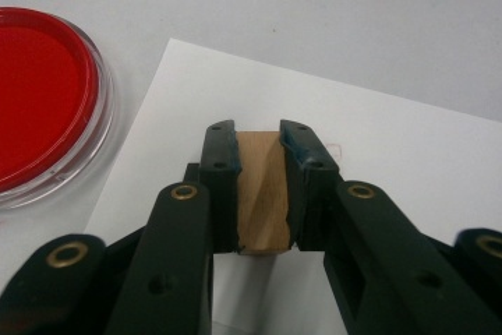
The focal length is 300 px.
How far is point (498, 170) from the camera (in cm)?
11.3
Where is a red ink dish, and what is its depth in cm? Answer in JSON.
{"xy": [28, 81], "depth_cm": 11.0}
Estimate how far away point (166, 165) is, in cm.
11.3
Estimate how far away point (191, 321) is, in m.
0.044
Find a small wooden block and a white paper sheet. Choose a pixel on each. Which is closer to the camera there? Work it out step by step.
Small wooden block: at (262, 201), depth ≈ 9.4 cm
White paper sheet: at (444, 157), depth ≈ 11.5 cm
Compare the depths: 9.4 < 11.5
Closer: small wooden block
